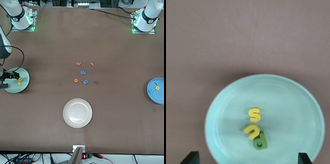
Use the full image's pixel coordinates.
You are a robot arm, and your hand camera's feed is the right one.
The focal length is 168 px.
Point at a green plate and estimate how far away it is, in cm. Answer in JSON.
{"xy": [295, 117], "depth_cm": 29.1}
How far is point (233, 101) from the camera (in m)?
0.284
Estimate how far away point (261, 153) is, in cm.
31.2
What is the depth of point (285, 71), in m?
0.277
